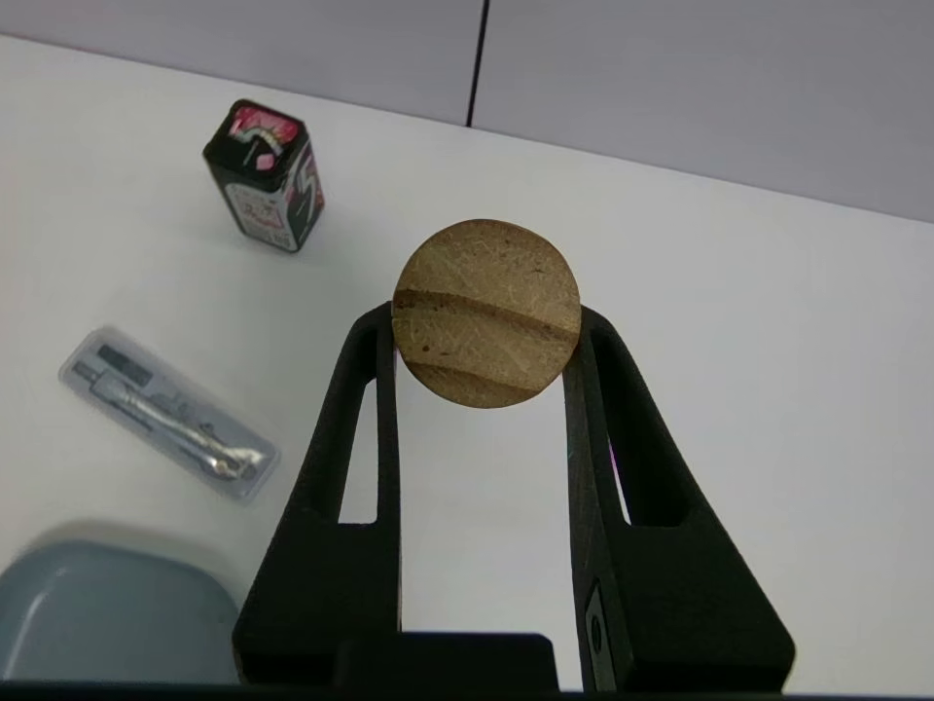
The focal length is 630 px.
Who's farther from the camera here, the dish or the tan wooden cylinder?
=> the dish
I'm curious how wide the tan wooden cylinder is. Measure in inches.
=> 1.0in
